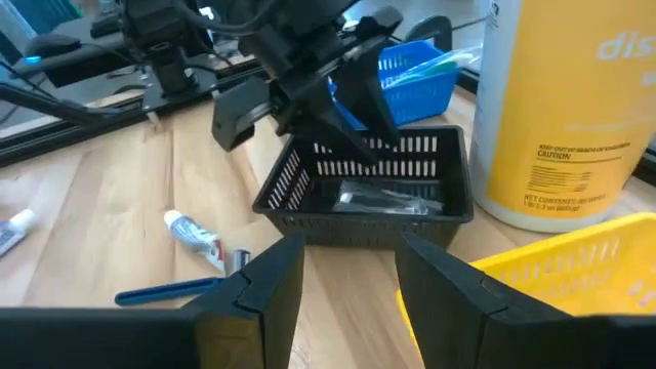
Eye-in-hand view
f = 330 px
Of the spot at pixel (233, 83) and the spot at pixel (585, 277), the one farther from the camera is the spot at pixel (233, 83).
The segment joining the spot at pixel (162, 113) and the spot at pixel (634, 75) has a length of 56.4 centimeters.
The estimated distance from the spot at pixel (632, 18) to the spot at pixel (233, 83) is 52.3 centimeters.
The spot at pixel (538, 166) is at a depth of 21.8 centimeters.
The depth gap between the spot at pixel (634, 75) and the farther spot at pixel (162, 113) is 37.1 centimeters.
